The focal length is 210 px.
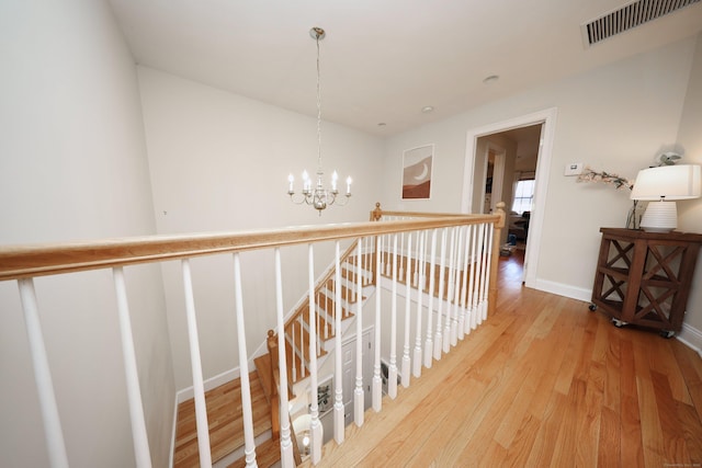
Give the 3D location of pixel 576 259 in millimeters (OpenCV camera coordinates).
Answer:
(2408, 270, 2281)

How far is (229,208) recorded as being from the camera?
255 centimetres

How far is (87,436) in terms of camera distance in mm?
777

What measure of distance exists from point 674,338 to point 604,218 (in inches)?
41.6

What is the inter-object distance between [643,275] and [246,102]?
4.13 metres

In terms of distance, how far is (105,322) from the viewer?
0.99m

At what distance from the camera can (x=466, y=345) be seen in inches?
62.4

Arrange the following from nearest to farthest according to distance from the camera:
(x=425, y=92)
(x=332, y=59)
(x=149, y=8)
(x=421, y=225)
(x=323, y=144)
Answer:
(x=421, y=225)
(x=149, y=8)
(x=332, y=59)
(x=425, y=92)
(x=323, y=144)

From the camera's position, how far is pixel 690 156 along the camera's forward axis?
1644 mm

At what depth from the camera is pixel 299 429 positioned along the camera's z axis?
3.23 meters

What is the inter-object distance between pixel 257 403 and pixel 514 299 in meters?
3.12

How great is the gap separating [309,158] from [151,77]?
1.75m

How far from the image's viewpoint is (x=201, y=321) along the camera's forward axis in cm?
245

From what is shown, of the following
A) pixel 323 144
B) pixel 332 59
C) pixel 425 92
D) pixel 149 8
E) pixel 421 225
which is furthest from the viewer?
pixel 323 144

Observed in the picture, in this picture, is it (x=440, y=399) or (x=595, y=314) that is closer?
(x=440, y=399)

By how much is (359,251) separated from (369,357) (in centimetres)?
308

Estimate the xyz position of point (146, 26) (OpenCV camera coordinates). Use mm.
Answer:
(-1526, -1546, 1593)

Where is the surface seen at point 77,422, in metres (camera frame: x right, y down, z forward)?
(-0.95, 0.66, 0.74)

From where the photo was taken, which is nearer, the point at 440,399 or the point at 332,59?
the point at 440,399

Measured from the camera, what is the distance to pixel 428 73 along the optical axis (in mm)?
2148

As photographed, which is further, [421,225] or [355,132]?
[355,132]

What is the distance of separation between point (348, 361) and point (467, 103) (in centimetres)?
393

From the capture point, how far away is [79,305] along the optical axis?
0.83 m
